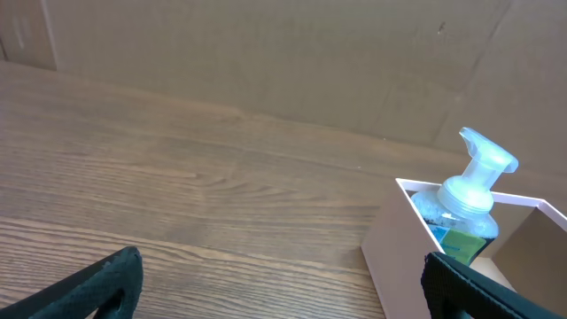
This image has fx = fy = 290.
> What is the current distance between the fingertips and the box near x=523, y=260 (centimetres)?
37.1 centimeters
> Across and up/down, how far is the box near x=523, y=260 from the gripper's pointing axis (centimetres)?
27.5 centimeters to the right / 17.7 centimeters down
